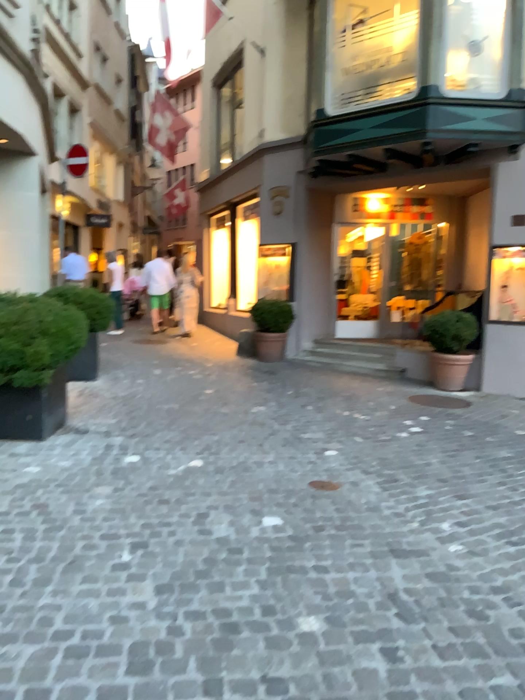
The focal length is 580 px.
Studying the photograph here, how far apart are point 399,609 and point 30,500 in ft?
6.87

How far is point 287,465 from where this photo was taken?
420 centimetres

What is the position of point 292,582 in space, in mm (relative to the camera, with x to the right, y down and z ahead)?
(136, 1051, 2557)

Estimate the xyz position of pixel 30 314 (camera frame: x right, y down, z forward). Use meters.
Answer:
(-1.78, -0.21, 4.50)

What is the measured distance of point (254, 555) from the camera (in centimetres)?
280

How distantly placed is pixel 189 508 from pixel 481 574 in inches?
61.4

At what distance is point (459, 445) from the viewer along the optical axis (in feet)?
16.1

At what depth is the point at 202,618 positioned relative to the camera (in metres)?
2.26

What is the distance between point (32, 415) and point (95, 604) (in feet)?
8.40

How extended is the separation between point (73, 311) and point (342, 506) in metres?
2.65

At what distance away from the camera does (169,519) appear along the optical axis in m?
3.15

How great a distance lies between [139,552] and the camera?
277 cm

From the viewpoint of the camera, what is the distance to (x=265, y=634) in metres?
2.18

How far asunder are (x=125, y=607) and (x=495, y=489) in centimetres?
262

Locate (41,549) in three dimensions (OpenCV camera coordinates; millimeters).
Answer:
(-1038, 976, 2752)

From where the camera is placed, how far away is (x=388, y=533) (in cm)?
312

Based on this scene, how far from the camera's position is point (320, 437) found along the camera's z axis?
4969 mm

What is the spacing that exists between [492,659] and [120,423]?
355 centimetres
